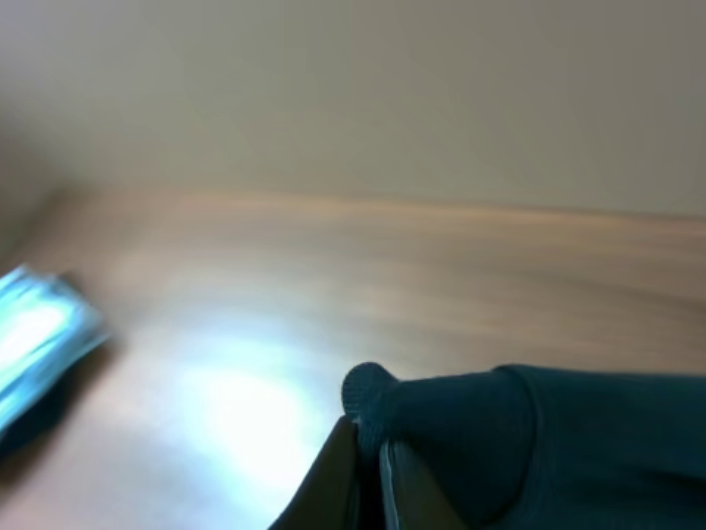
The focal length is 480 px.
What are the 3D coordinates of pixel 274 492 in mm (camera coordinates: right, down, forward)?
(-78, 227, 478)

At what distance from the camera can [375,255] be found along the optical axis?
61.4 cm

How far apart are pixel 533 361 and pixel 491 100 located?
0.856 ft

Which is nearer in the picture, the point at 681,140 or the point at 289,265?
the point at 681,140

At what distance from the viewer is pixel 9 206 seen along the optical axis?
3.075 ft

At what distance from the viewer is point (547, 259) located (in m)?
0.531

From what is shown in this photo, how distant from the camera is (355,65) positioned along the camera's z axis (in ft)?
1.588

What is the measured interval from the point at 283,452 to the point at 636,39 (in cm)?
49.5

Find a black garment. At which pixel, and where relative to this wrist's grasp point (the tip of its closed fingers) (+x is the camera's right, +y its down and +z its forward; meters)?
[624, 440], offset (0.208, 0.102, 0.266)

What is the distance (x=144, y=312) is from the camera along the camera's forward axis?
0.689 m

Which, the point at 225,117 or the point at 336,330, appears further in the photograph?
the point at 225,117

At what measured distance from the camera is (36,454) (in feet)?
1.972

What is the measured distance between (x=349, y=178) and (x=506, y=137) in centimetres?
22.8

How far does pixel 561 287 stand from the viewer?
1.660ft

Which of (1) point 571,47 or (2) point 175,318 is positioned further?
(2) point 175,318

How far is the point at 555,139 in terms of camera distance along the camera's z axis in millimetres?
473

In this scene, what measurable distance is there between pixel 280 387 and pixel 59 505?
28.3 cm

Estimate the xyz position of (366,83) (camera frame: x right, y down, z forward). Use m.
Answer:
(0.015, -0.191, 0.499)
